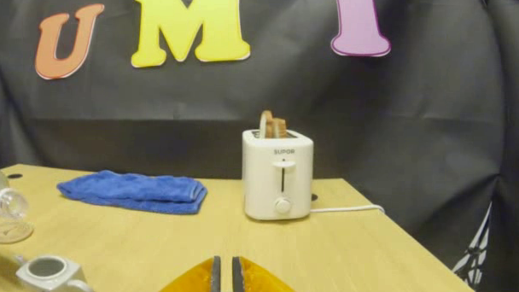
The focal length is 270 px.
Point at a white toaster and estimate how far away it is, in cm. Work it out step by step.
Pixel: (275, 155)
Edges: (242, 174), (311, 174)
Span in the image = 311 − 242 = 69 px
Real span ≈ 12.3 cm
Depth = focal length × real span ÷ span in the image = 270 × 12.3 ÷ 69 = 48.1 cm
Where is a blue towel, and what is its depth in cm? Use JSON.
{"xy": [154, 194], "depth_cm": 54.7}
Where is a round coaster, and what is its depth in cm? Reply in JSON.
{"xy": [9, 232], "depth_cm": 33.0}
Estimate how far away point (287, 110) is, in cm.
65.6
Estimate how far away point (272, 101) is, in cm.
65.7
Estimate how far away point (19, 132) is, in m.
0.834
